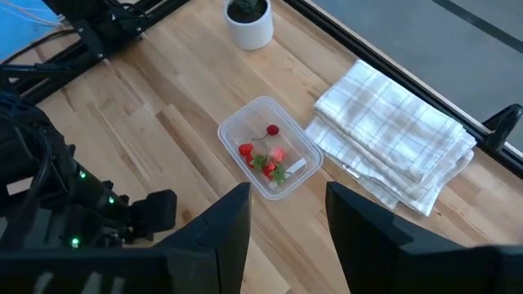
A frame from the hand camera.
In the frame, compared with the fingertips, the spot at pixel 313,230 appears lower.
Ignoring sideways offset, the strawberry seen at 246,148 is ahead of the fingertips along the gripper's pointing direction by 15 in.
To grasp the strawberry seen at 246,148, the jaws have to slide left.
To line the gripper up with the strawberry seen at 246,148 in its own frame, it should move 2 in to the left and 5 in down.
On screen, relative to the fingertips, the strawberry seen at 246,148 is higher.
